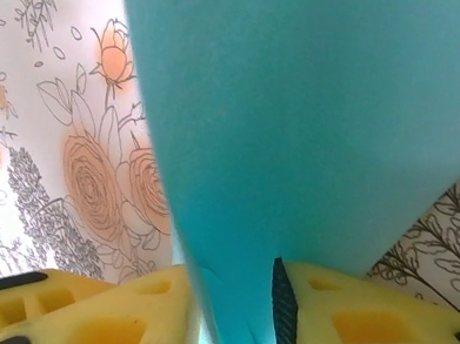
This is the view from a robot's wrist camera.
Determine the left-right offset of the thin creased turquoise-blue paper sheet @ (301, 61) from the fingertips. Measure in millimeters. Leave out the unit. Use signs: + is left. -11
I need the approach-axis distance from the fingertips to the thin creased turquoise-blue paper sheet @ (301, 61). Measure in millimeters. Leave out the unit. 7
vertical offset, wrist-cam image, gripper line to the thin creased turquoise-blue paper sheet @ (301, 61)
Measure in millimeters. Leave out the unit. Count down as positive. -45
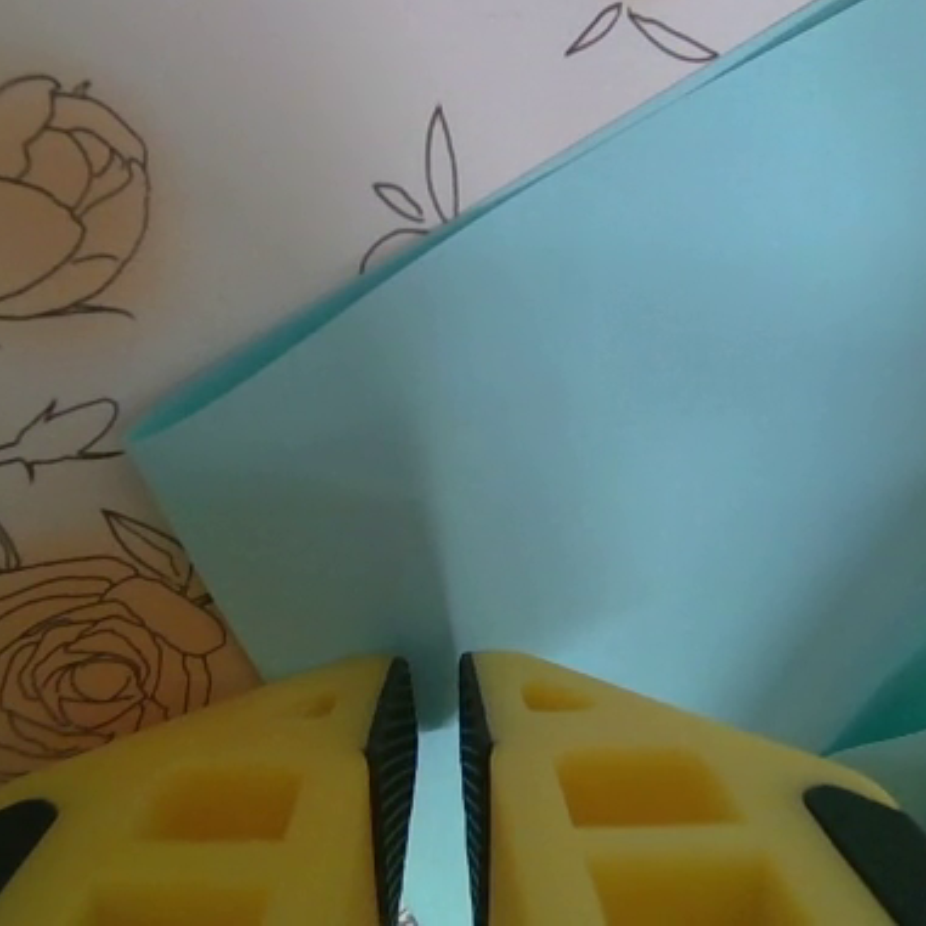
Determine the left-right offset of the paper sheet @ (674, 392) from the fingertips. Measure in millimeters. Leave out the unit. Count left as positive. -26
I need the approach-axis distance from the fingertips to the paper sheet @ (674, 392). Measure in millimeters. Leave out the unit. 19
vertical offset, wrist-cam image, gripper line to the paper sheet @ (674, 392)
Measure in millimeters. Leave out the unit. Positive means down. -23
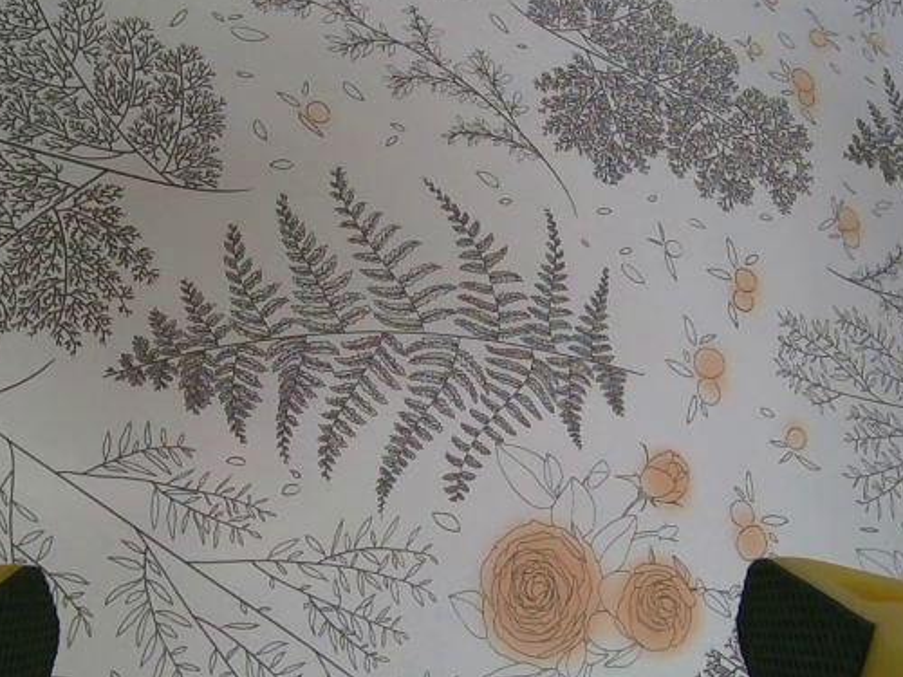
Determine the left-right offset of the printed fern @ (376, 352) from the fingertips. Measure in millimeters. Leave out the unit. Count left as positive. +4
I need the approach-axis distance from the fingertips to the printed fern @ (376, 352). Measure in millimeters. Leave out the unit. 116
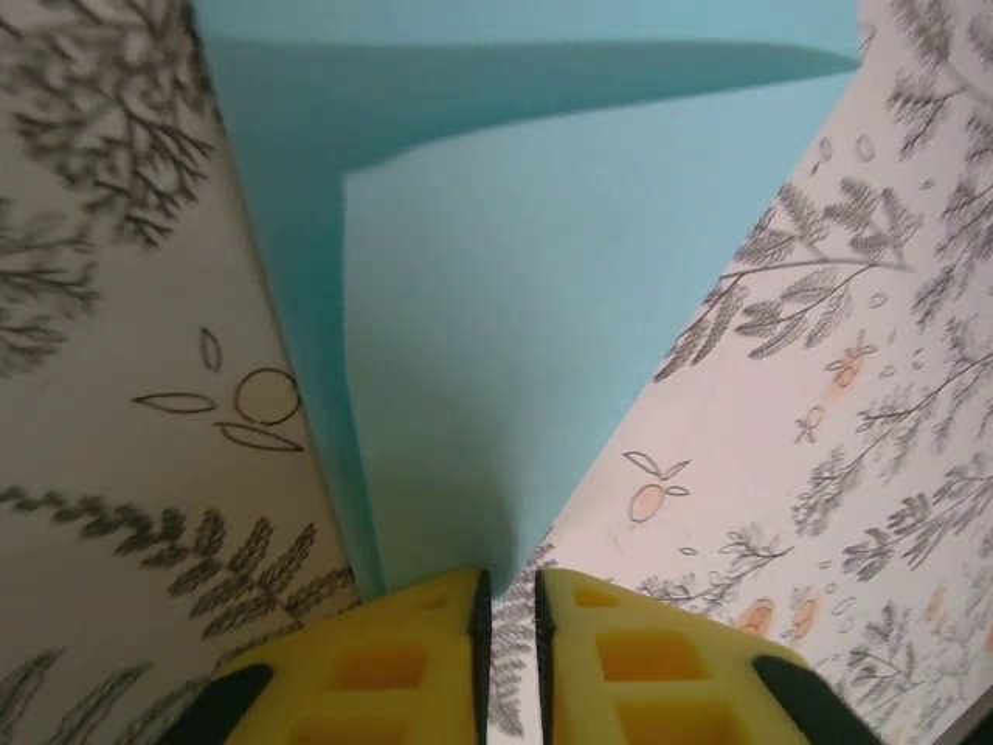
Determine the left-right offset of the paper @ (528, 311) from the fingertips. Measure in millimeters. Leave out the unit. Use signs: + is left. -2
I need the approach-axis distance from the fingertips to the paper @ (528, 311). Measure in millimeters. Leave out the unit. 12
